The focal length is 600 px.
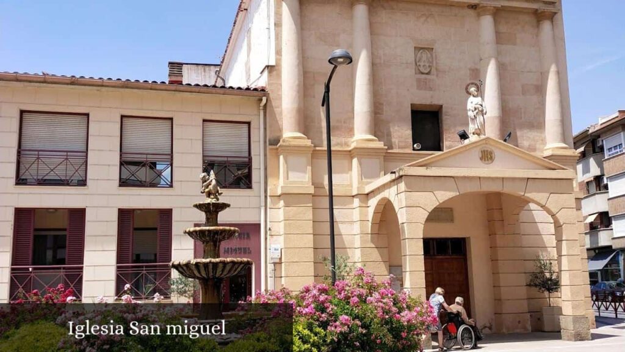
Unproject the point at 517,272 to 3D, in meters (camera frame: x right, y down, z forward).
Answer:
(6.31, 2.98, 18.38)

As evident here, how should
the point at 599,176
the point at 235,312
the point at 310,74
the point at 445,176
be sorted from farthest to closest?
the point at 599,176
the point at 310,74
the point at 445,176
the point at 235,312

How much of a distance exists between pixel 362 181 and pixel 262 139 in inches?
127

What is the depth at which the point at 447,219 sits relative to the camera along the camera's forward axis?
1836 cm

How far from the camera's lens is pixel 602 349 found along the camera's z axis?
14.0 meters

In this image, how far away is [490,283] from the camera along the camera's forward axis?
60.7 ft

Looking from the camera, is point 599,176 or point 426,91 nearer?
point 426,91

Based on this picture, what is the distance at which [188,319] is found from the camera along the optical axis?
34.1 ft

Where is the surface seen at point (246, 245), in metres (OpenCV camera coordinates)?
(-1.90, 1.99, 17.14)

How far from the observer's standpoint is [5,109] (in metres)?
16.1

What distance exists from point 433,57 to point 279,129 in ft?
18.5

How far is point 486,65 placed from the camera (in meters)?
19.3

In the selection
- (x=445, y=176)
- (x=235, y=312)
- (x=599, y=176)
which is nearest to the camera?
(x=235, y=312)

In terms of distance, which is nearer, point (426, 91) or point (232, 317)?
point (232, 317)

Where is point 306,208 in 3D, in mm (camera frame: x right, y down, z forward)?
(-183, 934, 17047)

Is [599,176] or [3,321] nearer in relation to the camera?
[3,321]

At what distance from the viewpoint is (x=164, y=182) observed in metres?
17.1

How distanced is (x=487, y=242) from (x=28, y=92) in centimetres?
1417

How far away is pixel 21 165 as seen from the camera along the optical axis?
1619 cm

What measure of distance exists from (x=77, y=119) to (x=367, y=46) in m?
8.77

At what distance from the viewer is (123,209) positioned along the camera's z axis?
16.6 metres

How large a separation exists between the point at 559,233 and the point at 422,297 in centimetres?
471

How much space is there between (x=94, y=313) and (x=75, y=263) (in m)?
7.75
